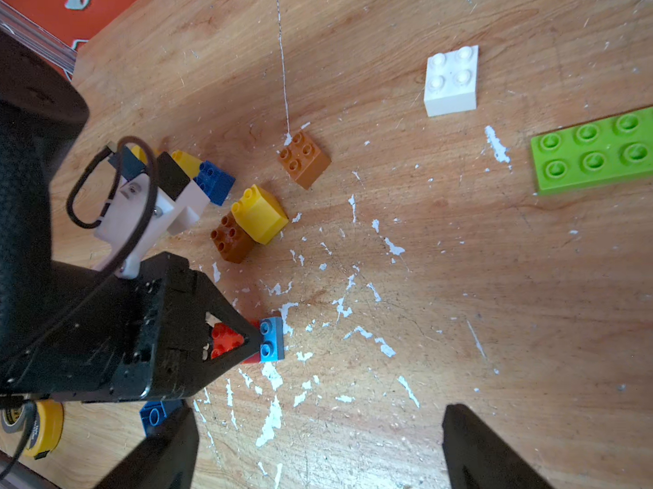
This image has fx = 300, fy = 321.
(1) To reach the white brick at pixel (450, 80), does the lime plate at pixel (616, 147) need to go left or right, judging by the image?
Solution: left
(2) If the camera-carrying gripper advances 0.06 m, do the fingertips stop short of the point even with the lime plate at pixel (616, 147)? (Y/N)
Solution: Y
